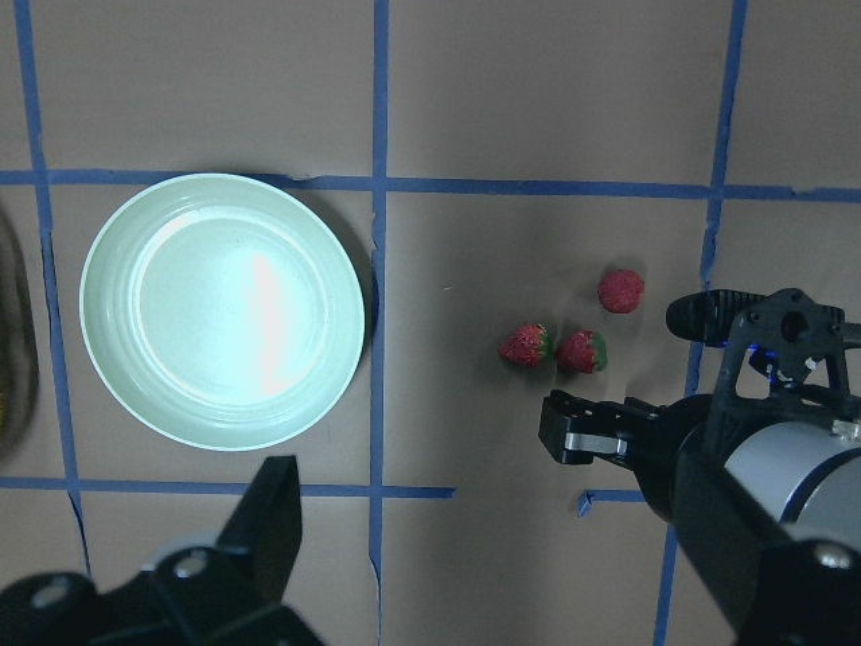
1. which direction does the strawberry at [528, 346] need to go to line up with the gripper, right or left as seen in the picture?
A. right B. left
B
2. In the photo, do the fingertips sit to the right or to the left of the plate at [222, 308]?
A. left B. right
B
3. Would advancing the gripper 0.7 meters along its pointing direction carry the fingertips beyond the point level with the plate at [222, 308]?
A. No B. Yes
B
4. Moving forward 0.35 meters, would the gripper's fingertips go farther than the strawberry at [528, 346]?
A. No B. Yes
B
